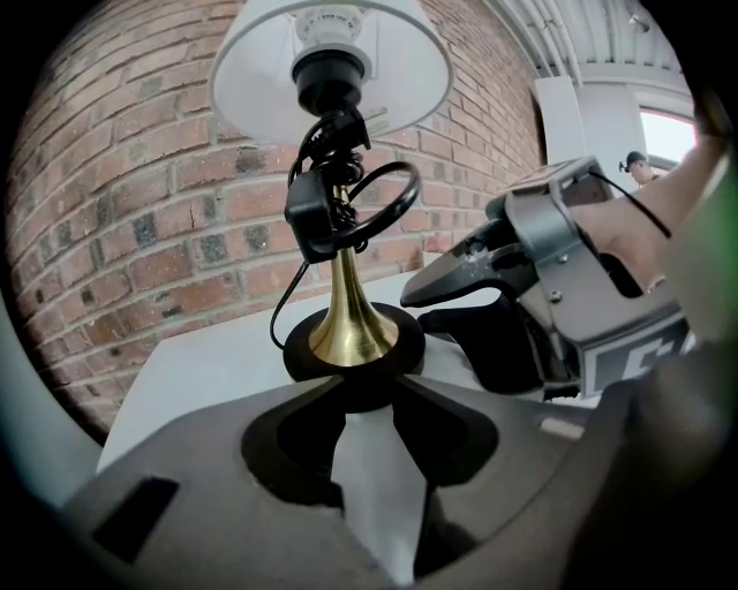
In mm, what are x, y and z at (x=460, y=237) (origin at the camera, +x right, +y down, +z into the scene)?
(261, -157, 456)

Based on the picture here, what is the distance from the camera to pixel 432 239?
1.101 feet

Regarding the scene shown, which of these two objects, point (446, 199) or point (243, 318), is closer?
point (243, 318)

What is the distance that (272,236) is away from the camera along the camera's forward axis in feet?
0.765

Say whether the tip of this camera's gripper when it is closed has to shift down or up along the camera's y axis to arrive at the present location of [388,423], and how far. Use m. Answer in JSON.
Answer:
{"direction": "down", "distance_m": 0.042}

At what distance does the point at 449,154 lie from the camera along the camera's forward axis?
1.127 feet

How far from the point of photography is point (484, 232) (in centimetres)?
10.8

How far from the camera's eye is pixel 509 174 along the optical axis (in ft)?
1.706

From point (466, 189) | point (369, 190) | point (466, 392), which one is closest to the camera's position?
point (466, 392)

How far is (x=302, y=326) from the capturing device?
0.154 m

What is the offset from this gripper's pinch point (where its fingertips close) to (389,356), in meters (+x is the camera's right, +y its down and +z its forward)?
(0.007, -0.004, 0.018)

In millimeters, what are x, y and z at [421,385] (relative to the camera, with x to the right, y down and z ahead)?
(26, 46, 79)

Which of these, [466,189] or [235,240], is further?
[466,189]

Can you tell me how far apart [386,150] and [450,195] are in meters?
0.208

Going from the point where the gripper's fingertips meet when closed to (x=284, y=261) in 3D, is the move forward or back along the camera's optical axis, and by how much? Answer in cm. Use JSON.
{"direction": "forward", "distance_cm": 14.3}

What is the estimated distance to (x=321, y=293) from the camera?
301 mm

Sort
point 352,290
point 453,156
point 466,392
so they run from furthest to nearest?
point 453,156 > point 352,290 > point 466,392

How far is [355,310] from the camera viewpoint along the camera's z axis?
0.430 ft

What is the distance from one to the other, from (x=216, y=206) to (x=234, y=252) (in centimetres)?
7.1

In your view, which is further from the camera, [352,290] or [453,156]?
[453,156]

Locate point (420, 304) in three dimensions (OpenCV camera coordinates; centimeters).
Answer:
(4.1, 1.0, 13.9)

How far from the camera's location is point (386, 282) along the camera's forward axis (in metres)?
0.333

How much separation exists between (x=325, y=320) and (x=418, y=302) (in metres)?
0.077

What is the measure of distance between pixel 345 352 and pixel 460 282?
0.097m

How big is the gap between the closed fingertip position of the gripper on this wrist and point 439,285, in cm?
7.4

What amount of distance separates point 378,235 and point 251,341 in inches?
10.70
